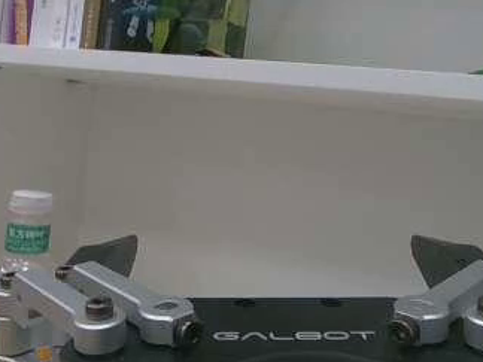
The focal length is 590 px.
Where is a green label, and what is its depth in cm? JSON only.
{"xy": [26, 239], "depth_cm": 56.3}
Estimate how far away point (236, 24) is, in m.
0.608
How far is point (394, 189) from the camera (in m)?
0.650
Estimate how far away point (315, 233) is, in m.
0.679
